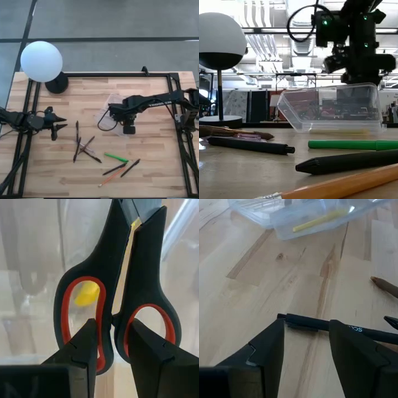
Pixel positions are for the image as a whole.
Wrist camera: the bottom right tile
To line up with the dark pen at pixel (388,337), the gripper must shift right.
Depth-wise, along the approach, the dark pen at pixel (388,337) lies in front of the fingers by 6.2 centimeters.
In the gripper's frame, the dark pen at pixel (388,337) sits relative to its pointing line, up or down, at 4.6 centimeters down.
